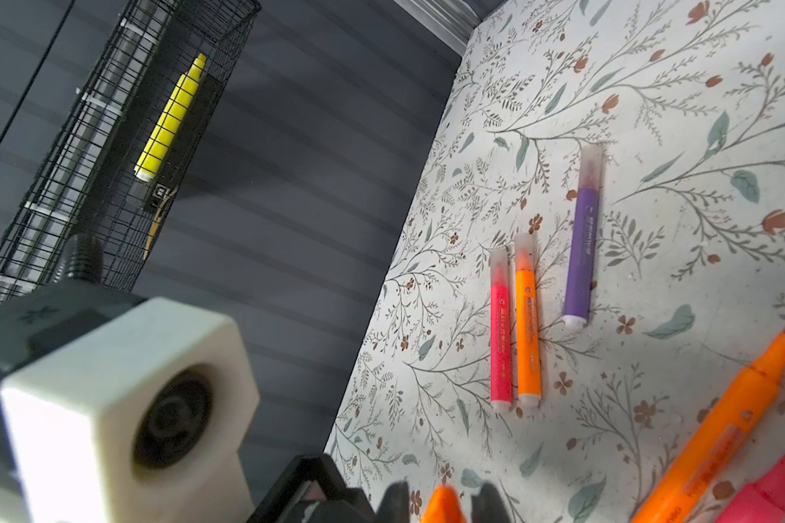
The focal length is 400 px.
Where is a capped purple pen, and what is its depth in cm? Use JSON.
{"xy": [581, 244], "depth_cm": 27.9}
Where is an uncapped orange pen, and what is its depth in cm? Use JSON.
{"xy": [712, 443], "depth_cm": 17.6}
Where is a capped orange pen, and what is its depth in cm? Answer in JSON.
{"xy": [529, 331], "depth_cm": 29.4}
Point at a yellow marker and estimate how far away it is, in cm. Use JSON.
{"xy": [172, 119], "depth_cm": 37.1}
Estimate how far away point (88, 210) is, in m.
0.456
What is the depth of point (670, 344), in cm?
21.7
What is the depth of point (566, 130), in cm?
35.4
